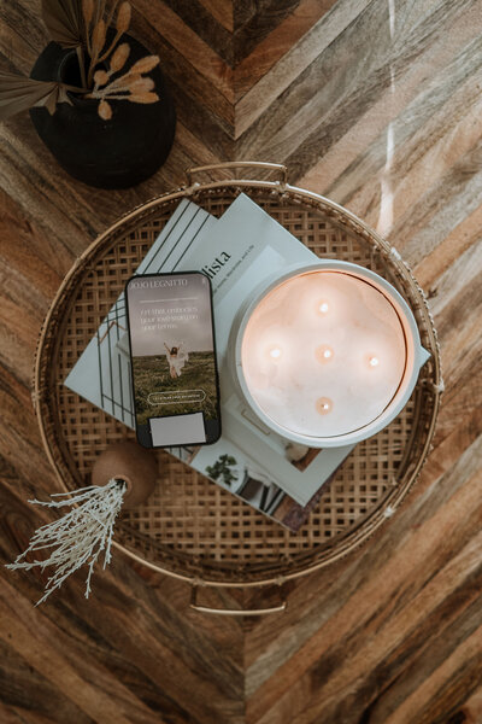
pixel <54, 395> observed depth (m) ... 0.869
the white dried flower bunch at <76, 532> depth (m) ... 0.854
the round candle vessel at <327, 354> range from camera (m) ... 0.781
